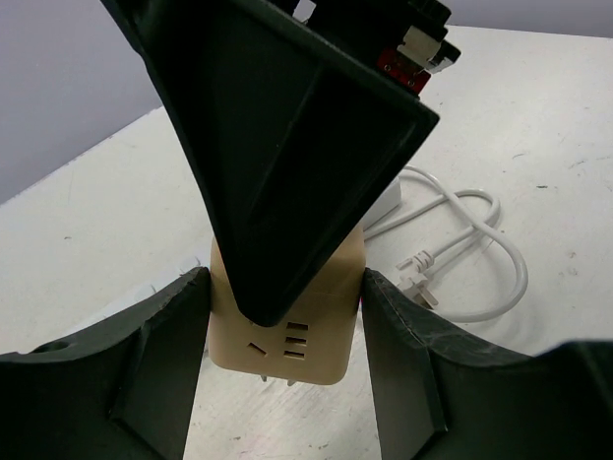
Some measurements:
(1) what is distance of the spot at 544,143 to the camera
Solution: approx. 36.6 cm
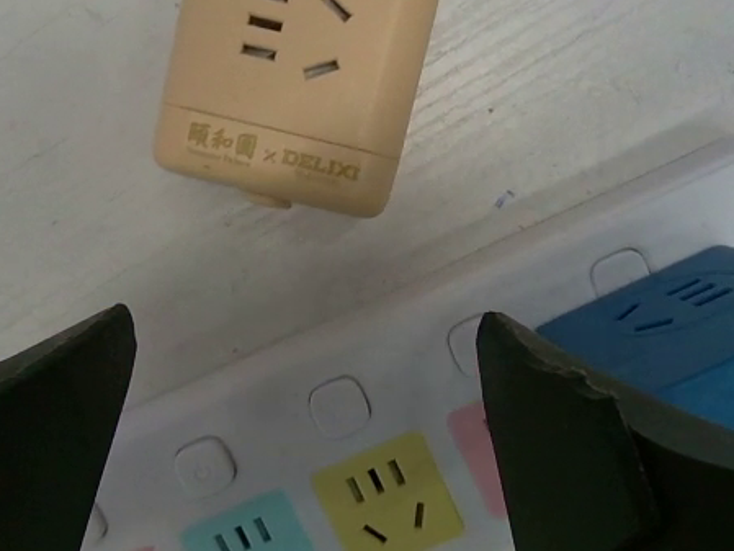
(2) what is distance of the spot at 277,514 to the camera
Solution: approx. 18.1 cm
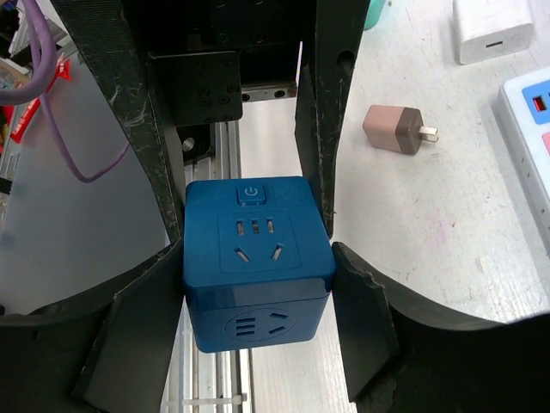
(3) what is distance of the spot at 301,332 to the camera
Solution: approx. 15.6 cm
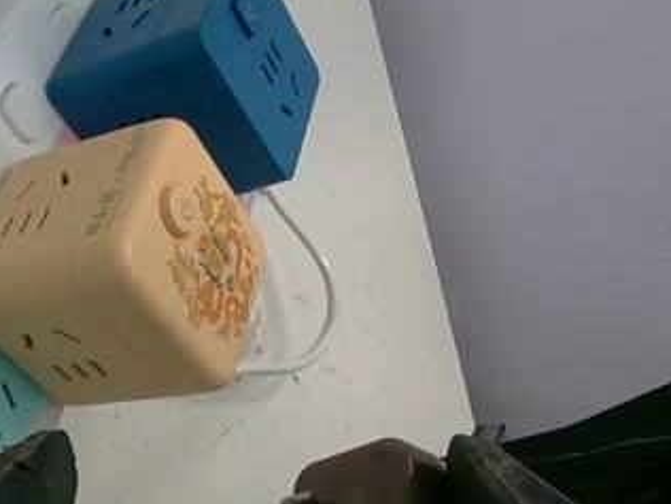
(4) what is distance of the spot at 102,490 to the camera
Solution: approx. 28.9 cm
